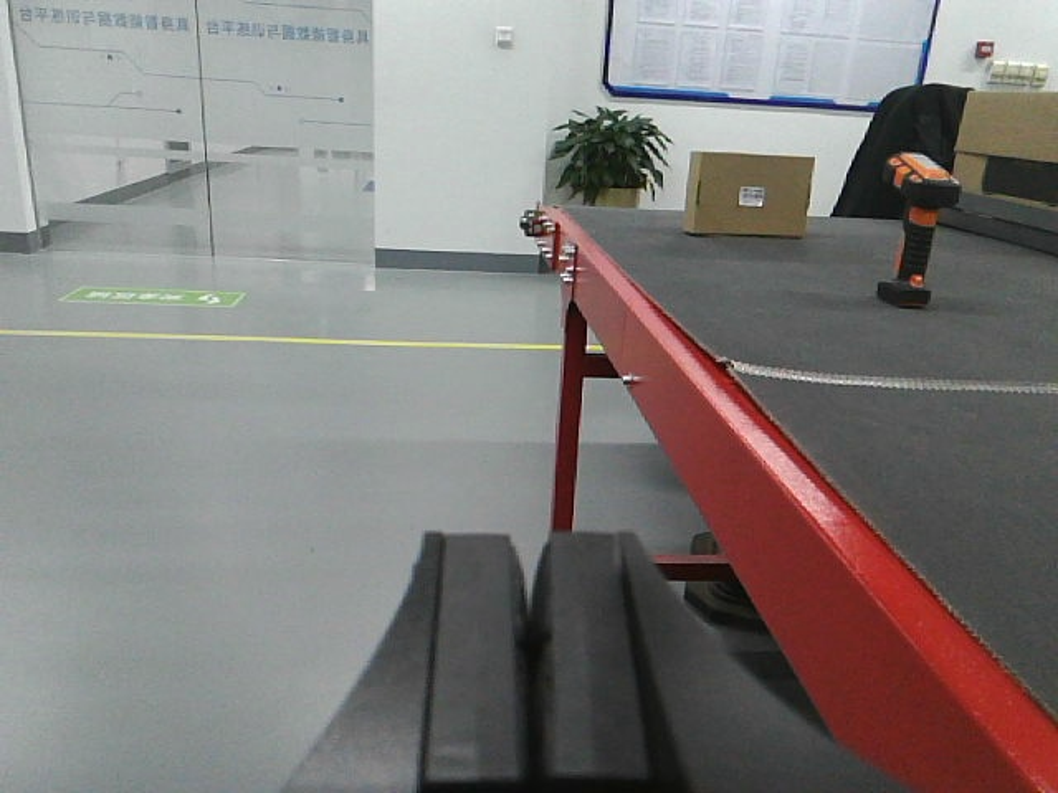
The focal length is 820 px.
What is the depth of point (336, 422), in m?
2.455
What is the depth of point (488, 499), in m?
2.050
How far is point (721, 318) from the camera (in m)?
1.002
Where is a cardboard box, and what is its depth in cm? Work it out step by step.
Pixel: (739, 194)
Edges: (689, 191), (809, 199)
Span in pixels = √((809 - 689)² + (199 - 191)²) = 120 px
Physical span ≈ 23.9 cm
Depth = focal length · physical span / span in pixels = 820 · 23.9 / 120 = 163.3 cm
